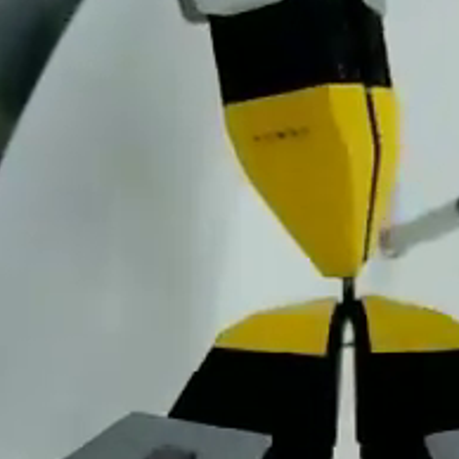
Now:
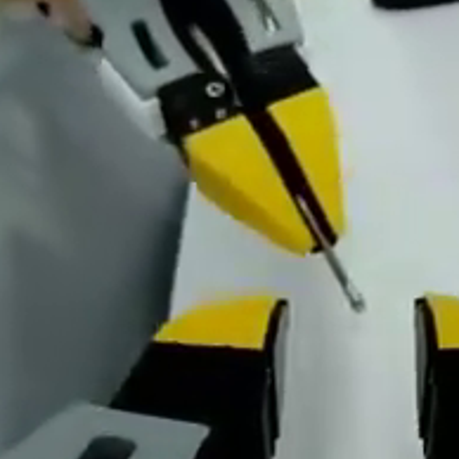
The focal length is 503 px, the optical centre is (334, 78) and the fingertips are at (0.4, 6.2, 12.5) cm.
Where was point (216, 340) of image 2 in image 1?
[277, 346]
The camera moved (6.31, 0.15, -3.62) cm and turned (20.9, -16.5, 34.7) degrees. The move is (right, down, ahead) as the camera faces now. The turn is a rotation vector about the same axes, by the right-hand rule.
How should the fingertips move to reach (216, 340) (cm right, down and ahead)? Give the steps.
Match in image 1: (277, 346)
Lens distortion: noticeable, but triangulation still works here
With the camera's turn undone = (277, 346) rotated by (-20.9, 16.5, -34.7) degrees = (727, 600)
Disparity in x = 727 - 216 = 511 px
Pixels from centre = 727 - 334 = 393 px
Depth = (focal length * move right - pixels from centre * move ahead) / disparity = (503 * 6.31 - 393 * (-3.62)) / 511 = (3173.93 - (-1422.66)) / 511 = 4596.59 / 511 = 9.0 cm
Right of the camera: about -2.4 cm
Down from the camera: about 5.3 cm
Offset = (right, down, depth) - fingertips = (-2.4, 5.3, 9.0) - (0.4, 6.2, 12.5) = (-2.8, -0.9, -3.5) cm
Between the fingers? maybe
